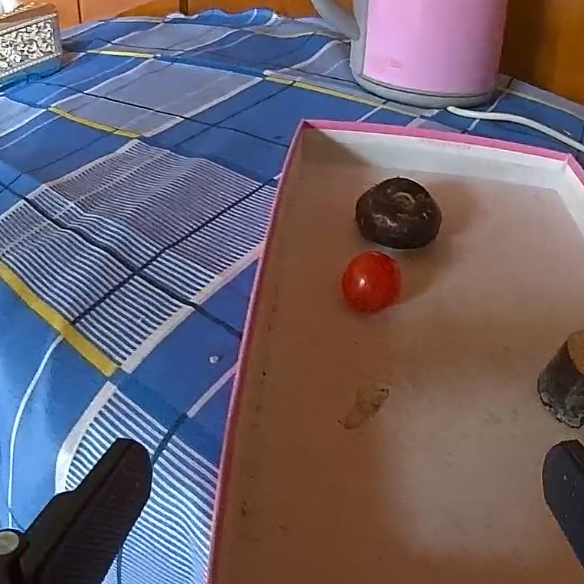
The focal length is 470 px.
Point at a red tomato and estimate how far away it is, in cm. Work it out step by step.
Pixel: (370, 281)
Opposite edges: (371, 250), (371, 314)
Size in the image = 314 - 250 = 64 px
Physical size ≈ 2.7 cm
Distance = focal length * physical size / size in the image = 470 * 2.7 / 64 = 19.8 cm
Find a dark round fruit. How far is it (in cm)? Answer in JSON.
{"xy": [397, 212], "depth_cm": 22.8}
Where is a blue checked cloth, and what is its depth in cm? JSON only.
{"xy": [81, 199], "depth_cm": 26.4}
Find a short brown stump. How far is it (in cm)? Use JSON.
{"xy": [583, 386], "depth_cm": 16.0}
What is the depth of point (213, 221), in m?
0.25
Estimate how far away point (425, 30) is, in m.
0.35
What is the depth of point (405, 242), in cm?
23.1
